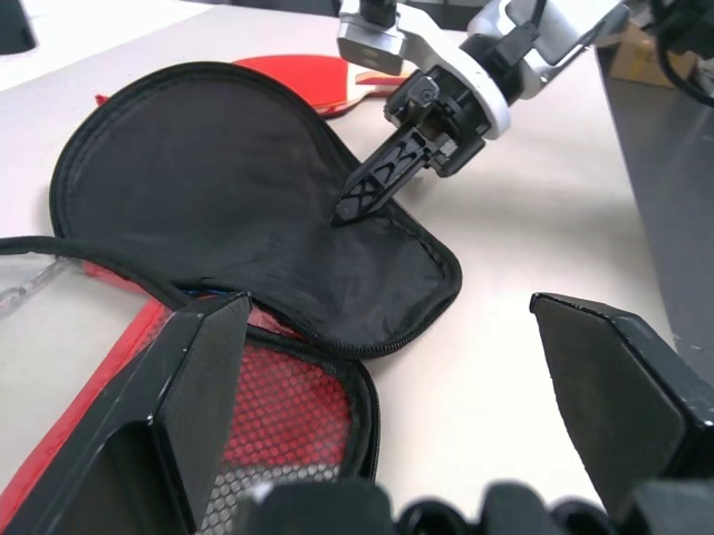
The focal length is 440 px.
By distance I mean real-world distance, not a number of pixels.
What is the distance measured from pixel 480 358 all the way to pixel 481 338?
1.4 centimetres

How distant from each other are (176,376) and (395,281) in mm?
192

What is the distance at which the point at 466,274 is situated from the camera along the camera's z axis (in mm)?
269

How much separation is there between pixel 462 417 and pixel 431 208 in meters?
0.161

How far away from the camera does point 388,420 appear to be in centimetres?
19.3

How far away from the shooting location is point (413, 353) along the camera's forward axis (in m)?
0.222

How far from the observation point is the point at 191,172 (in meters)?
0.269

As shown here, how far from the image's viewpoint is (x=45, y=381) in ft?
0.656

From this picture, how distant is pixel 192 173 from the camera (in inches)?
10.58

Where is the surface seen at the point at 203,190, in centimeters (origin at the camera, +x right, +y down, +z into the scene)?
(-9.3, -4.9, 26.7)

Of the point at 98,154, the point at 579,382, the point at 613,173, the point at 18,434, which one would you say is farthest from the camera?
the point at 613,173

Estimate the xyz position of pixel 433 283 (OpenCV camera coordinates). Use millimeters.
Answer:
(45, 8, 251)

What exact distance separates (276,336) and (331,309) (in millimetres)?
37

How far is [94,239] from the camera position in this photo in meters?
0.238

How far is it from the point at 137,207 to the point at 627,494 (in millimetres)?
255

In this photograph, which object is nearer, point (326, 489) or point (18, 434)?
point (326, 489)

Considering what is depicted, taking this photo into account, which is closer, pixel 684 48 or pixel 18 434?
pixel 18 434

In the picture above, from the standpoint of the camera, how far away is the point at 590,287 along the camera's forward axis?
26.3 cm

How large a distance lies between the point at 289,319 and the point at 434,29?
18.2 cm

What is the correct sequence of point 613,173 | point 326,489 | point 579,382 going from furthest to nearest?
point 613,173 > point 579,382 > point 326,489

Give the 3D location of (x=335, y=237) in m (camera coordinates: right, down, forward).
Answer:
(-0.012, -0.020, 0.269)

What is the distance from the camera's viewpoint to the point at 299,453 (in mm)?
169

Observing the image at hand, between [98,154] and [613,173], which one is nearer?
[98,154]
